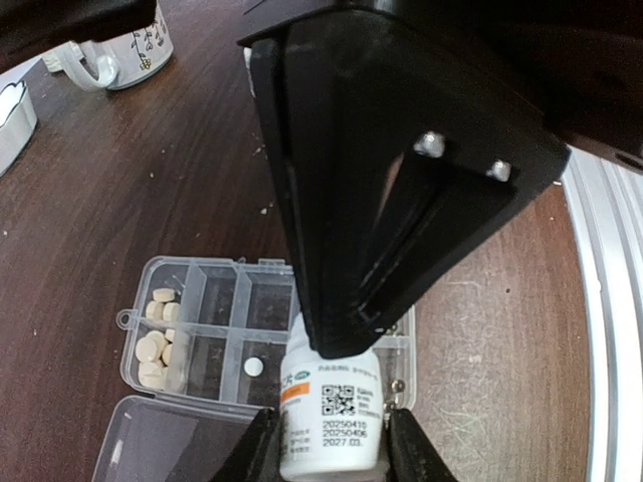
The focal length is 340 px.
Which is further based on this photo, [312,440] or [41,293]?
[41,293]

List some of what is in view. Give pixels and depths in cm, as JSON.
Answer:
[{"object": "small white bottle", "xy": [332, 402], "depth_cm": 8.3}, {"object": "pill box", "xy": [201, 266], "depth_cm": 15.6}]

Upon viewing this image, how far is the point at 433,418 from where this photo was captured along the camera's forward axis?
0.130 m

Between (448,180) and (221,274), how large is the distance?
120 mm

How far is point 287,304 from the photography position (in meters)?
0.156

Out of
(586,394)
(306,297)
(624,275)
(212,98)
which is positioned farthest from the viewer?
(212,98)

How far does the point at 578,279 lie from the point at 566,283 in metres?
0.010

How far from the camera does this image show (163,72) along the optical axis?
26.8cm

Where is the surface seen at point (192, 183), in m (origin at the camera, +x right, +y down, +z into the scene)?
(-0.086, -0.042, 0.196)

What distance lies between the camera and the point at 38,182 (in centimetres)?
21.1

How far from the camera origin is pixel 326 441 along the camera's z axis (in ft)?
0.250

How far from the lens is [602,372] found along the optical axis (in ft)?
0.428

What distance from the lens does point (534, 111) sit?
49 mm

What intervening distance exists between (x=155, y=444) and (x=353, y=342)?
11.5 cm

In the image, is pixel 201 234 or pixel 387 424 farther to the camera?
pixel 201 234

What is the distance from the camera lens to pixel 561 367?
0.135 metres

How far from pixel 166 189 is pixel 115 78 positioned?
0.504 ft

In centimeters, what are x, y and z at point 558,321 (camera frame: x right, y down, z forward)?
(11.8, 3.7, 14.6)
